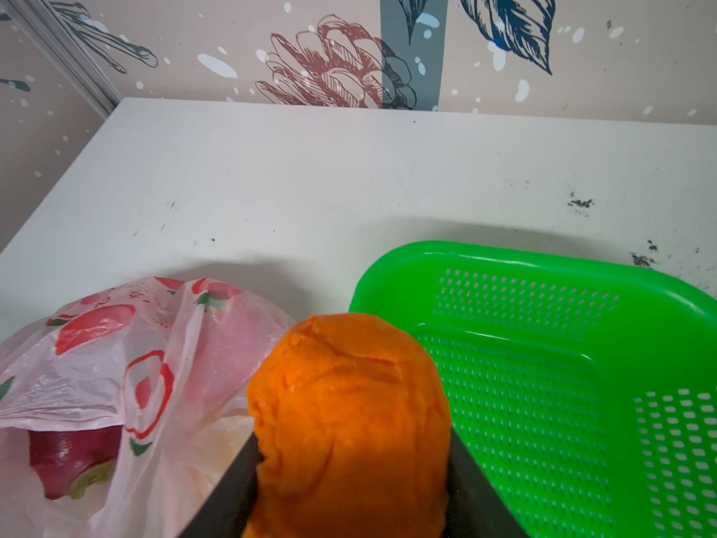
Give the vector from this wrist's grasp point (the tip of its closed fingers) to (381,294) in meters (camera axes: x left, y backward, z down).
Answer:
(-0.021, -0.153, -0.030)

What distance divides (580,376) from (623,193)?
22.6 centimetres

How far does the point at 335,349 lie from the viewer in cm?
8.4

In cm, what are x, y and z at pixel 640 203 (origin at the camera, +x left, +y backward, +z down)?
(-32.8, -35.5, -7.2)

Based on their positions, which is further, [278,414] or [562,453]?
[562,453]

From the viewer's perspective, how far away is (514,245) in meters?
0.350

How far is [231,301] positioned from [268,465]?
197 mm

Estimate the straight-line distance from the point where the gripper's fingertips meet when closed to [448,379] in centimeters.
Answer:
22.1

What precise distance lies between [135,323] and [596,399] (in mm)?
385

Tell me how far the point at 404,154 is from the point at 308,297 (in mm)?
236

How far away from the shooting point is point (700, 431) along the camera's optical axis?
208 mm

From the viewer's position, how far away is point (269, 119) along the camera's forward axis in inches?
19.50

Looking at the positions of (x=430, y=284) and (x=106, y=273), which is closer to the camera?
(x=430, y=284)

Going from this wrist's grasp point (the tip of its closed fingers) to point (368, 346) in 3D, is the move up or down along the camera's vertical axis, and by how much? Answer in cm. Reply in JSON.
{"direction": "up", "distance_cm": 2.9}

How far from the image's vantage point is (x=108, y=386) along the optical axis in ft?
0.664

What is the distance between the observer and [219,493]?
66 millimetres

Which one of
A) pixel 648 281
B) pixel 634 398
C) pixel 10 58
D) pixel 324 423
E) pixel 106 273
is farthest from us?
pixel 10 58

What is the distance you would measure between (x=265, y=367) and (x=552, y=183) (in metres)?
0.420

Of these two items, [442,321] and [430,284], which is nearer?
[430,284]

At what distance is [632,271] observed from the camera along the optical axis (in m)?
0.222

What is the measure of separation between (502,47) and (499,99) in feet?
0.216

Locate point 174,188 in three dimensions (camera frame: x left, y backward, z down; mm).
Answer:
(278, -450, -115)

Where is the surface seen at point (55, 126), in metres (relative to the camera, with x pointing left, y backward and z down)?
(0.546, -0.528, -0.240)

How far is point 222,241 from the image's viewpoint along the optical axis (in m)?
0.398

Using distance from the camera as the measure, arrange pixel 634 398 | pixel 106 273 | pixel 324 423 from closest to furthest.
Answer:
pixel 324 423
pixel 634 398
pixel 106 273

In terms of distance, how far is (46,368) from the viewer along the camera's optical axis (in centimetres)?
21.1

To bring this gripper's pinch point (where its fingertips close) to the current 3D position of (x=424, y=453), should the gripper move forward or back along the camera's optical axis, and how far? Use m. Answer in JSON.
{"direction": "back", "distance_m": 0.021}
